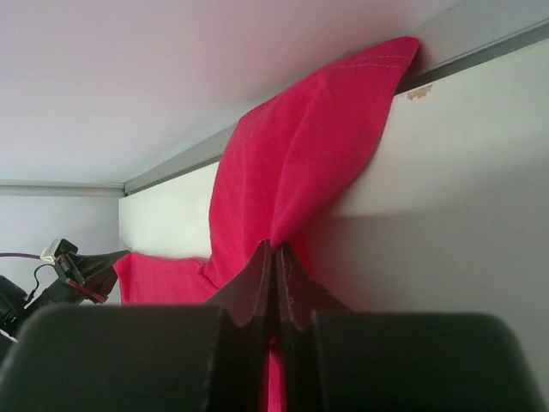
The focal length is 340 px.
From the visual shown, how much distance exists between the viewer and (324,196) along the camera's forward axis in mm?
152

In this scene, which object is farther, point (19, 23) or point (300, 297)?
point (19, 23)

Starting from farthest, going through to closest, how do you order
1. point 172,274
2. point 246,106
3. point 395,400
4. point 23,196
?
1. point 23,196
2. point 172,274
3. point 246,106
4. point 395,400

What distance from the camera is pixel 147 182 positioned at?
0.552m

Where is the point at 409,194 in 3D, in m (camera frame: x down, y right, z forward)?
(-0.006, 0.054, 0.135)

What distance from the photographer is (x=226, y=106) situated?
0.826ft

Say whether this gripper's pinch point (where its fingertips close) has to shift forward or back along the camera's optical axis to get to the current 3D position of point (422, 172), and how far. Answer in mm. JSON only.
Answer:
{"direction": "back", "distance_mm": 20}

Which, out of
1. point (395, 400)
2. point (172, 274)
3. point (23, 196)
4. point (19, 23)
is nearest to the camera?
point (395, 400)

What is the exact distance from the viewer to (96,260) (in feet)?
1.864

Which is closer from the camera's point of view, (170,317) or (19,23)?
(170,317)

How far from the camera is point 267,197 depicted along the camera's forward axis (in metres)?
0.177

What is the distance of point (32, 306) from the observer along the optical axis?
53.9cm

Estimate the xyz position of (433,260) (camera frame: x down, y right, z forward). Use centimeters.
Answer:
(1.9, 6.0, 12.6)

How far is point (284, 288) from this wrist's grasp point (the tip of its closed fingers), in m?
0.059

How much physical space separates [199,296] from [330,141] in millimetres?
214

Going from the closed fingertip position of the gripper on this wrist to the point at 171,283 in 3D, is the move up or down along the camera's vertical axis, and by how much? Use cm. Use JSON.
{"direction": "down", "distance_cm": 6.5}

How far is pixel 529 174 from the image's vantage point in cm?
10.0

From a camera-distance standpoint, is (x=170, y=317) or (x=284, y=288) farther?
(x=284, y=288)

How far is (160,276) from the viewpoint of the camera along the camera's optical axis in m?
0.412

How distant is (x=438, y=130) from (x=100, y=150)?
0.389 m

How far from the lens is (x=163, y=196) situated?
42.6 cm

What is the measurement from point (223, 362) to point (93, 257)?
0.619 metres

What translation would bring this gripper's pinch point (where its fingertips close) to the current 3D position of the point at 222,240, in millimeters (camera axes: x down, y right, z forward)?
(4, -36, 85)

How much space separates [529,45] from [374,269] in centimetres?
9.7

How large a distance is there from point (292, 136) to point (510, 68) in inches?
3.62

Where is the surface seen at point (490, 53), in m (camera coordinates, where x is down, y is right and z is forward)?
(-0.054, 0.074, 0.114)

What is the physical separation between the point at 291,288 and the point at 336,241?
84 millimetres
